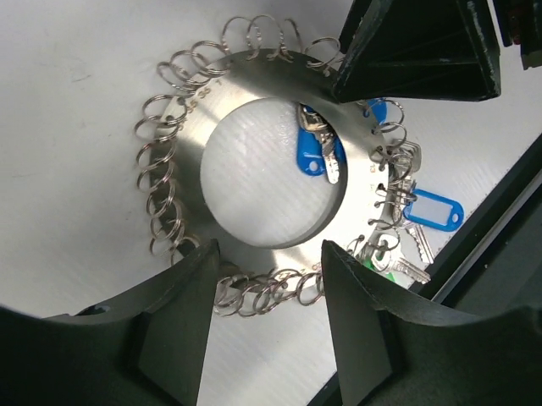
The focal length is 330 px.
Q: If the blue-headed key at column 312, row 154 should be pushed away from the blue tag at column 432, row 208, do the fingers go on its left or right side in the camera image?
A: right
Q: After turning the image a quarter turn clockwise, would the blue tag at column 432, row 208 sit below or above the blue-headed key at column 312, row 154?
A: below
